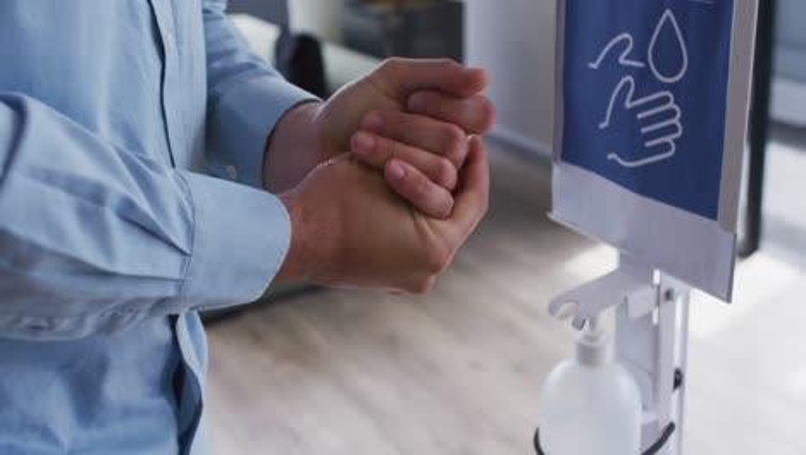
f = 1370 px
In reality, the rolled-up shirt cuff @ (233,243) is 3in wide.
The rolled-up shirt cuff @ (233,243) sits 41in from the camera.
